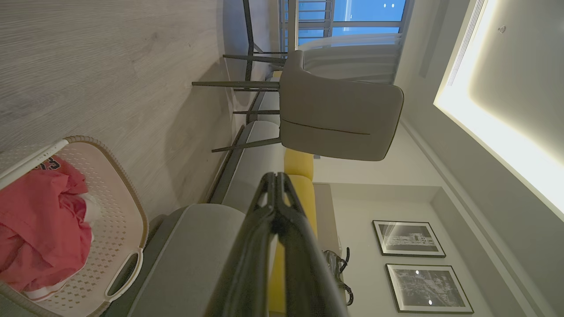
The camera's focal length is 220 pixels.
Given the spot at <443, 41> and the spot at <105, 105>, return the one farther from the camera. the spot at <443, 41>
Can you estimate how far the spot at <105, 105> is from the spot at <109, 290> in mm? 433 mm
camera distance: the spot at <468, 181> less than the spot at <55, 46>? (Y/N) N
